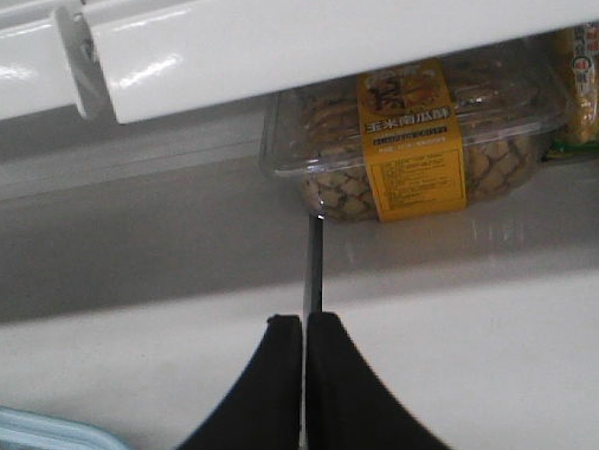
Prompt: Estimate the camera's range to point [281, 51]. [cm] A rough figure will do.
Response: It's roughly 16 centimeters from the lens.

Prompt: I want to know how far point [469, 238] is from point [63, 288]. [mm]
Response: I'd say 381 millimeters.

